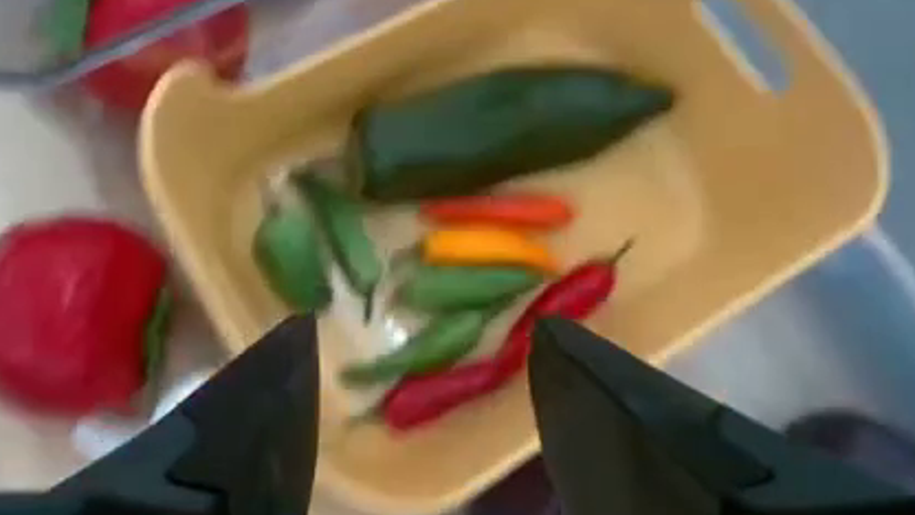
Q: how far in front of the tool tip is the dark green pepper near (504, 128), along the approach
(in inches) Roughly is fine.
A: 6 inches
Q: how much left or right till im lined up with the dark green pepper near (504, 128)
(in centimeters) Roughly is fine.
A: 4 centimeters right
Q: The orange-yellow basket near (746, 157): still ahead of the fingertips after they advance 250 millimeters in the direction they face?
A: no
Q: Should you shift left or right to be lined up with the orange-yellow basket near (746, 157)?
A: right
